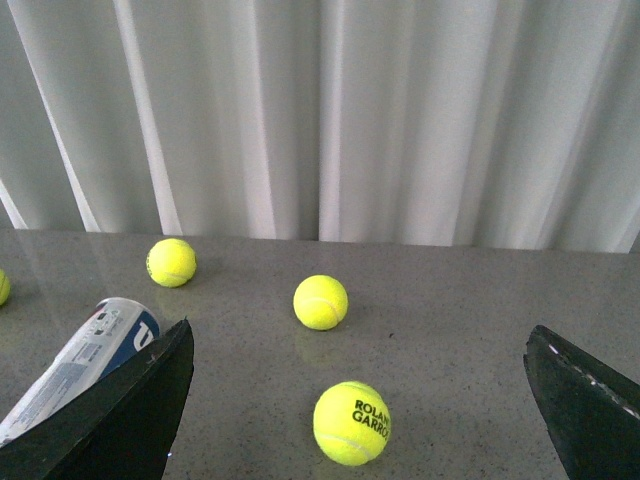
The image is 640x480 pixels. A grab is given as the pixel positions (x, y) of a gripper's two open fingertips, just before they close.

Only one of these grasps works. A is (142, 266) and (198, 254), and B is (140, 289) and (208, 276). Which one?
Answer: A

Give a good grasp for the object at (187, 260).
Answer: [[140, 270], [203, 258]]

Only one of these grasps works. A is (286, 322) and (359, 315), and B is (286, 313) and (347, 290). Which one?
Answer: B

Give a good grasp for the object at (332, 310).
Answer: [[285, 307], [355, 303]]

